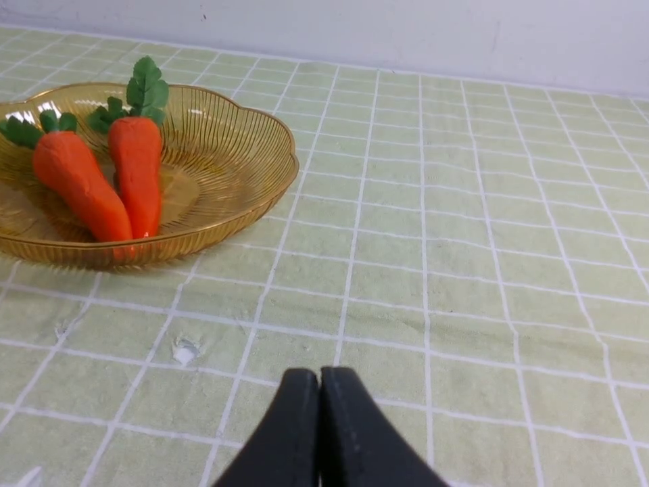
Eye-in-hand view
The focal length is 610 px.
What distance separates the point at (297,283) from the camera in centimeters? 37.6 cm
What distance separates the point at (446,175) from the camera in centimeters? 51.5 cm
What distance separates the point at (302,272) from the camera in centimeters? 38.6 cm
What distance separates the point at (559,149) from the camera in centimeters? 57.5 cm
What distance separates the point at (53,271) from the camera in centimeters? 36.1 cm
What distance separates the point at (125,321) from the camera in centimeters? 33.3 cm
